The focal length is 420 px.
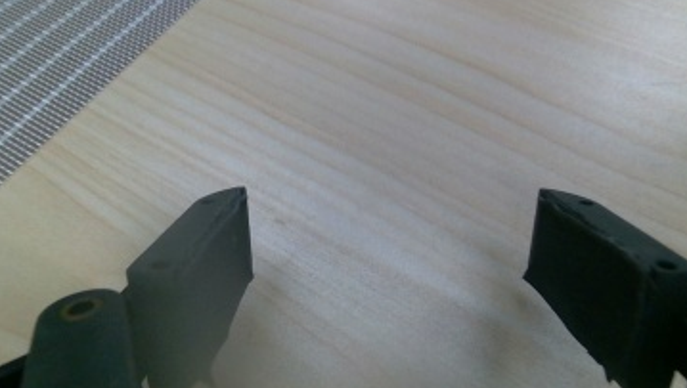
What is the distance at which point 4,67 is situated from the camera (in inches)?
5.92

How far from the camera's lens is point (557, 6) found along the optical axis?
0.159 m

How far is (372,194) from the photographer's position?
4.90 inches

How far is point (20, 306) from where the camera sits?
11.2 centimetres

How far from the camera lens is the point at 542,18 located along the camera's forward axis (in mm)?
156

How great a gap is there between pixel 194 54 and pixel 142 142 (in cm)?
3.9

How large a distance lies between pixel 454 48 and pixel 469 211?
65mm

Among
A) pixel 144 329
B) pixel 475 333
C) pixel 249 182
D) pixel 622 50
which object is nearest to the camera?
pixel 144 329

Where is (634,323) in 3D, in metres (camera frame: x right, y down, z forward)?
(0.047, 0.021, 0.066)

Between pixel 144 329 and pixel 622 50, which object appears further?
pixel 622 50

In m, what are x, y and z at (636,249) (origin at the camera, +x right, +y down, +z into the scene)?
(0.049, 0.009, 0.067)

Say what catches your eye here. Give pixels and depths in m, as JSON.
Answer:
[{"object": "tabletop", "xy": [448, 104], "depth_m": 0.139}]

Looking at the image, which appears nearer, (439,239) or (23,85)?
(439,239)

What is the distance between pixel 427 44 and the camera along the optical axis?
15.1cm

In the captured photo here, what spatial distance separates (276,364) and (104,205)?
7.0 centimetres

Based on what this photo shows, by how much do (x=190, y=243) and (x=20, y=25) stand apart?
0.151 m

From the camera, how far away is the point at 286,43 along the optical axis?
153 mm

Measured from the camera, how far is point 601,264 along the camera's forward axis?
0.072 m
